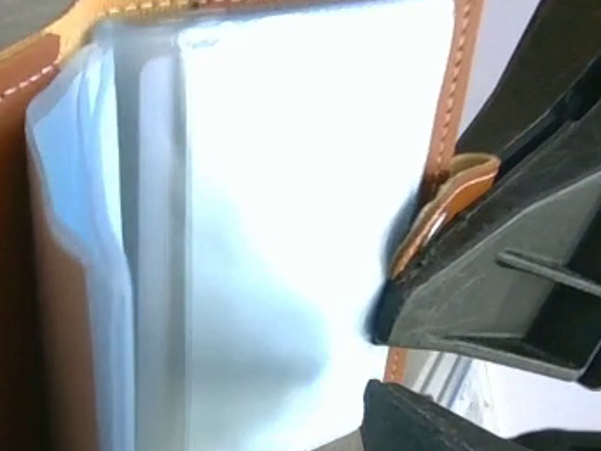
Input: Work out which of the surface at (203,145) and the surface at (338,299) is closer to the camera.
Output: surface at (203,145)
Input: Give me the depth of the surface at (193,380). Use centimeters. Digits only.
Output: 13.5
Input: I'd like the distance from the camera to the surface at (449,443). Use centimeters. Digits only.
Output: 10.9
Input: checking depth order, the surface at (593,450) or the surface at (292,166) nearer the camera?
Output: surface at (292,166)
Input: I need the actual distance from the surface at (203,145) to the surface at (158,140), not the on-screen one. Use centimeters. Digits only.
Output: 0.8
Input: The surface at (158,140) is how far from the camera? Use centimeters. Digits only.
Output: 11.3
